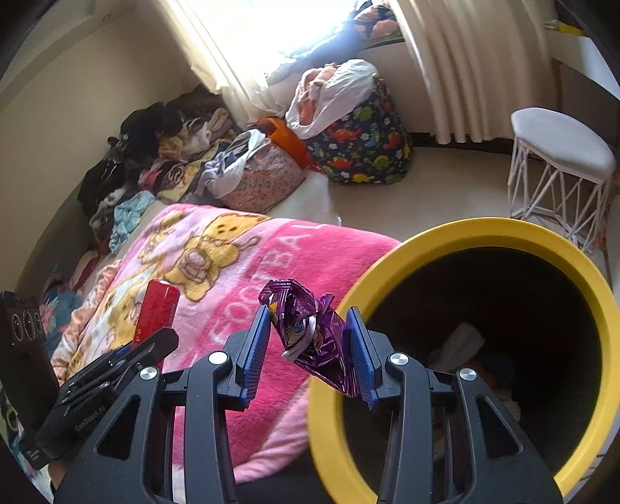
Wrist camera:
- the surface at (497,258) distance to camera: 16.7 centimeters.
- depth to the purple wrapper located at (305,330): 10.6 centimeters.
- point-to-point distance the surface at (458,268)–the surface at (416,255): 4.8 centimeters.
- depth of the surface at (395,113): 92.8 centimeters.
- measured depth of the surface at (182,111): 132.2 centimeters.
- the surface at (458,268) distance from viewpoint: 18.8 centimeters.
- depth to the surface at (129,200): 119.3 centimeters.
